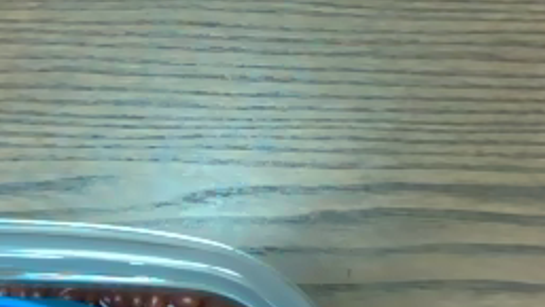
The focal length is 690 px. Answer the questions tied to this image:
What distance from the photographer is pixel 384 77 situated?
0.231m

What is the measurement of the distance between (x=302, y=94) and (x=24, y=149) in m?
0.093

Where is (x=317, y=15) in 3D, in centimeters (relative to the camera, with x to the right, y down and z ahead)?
(1.4, -4.5, 23.4)

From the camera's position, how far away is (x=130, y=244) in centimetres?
14.9

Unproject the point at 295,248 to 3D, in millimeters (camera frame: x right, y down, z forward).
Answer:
(7, 31, 220)

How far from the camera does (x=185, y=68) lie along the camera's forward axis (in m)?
0.228

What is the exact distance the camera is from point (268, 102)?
22.8 centimetres

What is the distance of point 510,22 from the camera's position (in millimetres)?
236

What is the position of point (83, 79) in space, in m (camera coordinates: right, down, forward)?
(-0.063, -0.025, 0.226)

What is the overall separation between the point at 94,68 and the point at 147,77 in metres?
0.018

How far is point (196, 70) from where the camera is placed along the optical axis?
0.228 metres

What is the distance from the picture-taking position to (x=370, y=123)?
22.8 cm

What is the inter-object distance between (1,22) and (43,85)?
0.027 m

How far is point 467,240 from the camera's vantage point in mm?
223

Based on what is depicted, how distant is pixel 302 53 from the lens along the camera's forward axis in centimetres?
23.1

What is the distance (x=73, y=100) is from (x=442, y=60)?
122 millimetres

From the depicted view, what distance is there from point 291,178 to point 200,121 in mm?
35

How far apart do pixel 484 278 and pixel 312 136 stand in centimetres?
7.0
